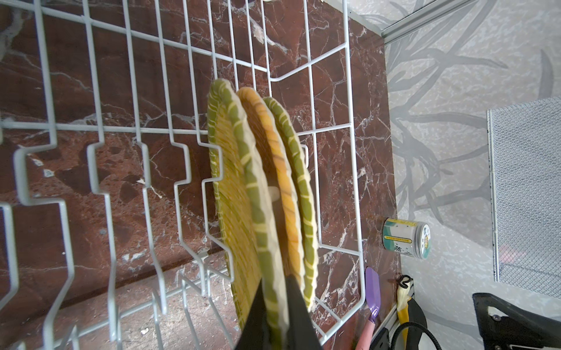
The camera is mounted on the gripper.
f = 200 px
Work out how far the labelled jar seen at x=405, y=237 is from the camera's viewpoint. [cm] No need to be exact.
I'd say 48 centimetres.
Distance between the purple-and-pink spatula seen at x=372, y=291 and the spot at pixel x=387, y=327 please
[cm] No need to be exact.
Roughly 18 centimetres in a straight line.
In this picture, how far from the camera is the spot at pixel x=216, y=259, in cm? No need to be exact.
The spot at pixel x=216, y=259 sits about 24 centimetres away.
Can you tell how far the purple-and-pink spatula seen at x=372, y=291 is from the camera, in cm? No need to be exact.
I'd estimate 45 centimetres.
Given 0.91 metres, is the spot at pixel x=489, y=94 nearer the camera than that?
yes
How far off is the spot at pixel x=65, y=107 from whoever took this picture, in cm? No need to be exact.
It's roughly 16 centimetres from the lens.
